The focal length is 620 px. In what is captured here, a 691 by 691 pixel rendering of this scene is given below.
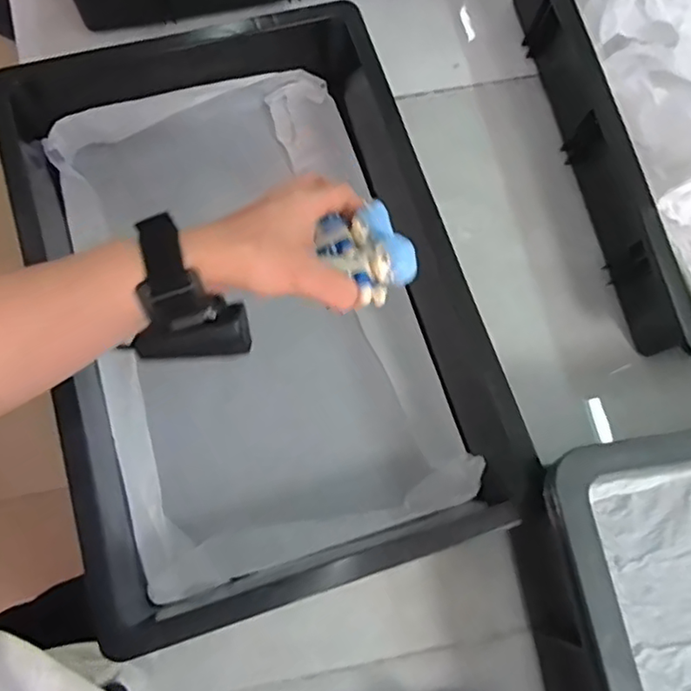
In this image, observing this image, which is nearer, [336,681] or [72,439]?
[72,439]

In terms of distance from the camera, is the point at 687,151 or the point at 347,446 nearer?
the point at 347,446

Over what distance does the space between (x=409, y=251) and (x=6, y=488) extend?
3.665 feet

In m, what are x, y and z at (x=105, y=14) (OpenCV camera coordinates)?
(-0.226, -0.312, 0.571)

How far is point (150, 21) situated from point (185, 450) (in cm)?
41.9

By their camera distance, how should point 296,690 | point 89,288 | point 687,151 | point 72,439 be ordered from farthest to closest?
point 687,151 > point 296,690 > point 72,439 > point 89,288

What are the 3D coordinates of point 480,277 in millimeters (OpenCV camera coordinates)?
(125, -63, 574)

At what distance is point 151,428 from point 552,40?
537 mm

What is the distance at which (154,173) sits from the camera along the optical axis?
1.941 feet

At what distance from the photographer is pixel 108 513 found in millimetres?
474

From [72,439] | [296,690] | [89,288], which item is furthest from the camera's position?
[296,690]

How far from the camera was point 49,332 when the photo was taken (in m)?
0.333

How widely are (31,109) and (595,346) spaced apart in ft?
1.780

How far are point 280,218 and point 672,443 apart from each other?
299 millimetres

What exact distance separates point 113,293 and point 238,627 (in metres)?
0.296

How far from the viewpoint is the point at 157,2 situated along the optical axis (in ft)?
1.884

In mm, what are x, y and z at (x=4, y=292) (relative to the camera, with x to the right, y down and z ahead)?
(-179, -28, 318)

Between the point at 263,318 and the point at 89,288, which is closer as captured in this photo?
the point at 89,288

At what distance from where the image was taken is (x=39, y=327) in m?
0.329

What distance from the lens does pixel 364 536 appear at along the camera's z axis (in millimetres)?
478

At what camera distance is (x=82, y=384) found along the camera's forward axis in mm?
488

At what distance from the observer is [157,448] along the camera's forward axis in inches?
19.41

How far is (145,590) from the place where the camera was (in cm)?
45.6
